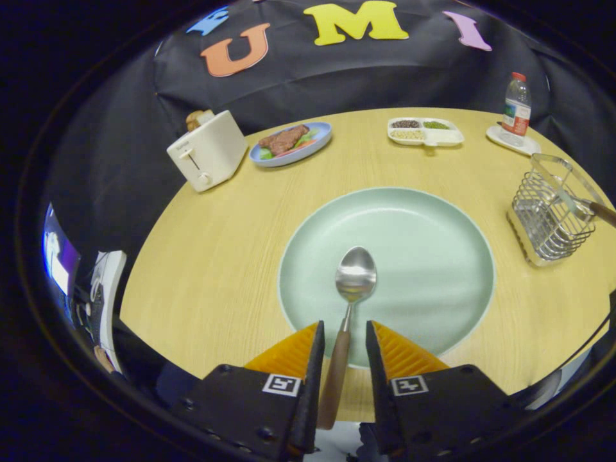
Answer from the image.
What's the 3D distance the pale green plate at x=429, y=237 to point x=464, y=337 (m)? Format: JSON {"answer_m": 0.118}
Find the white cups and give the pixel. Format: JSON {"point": null}
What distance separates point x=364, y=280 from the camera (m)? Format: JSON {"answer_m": 0.170}
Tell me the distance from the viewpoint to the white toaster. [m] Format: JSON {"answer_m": 0.362}
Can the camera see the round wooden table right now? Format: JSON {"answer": true}
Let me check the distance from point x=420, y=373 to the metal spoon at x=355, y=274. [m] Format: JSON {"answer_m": 0.118}
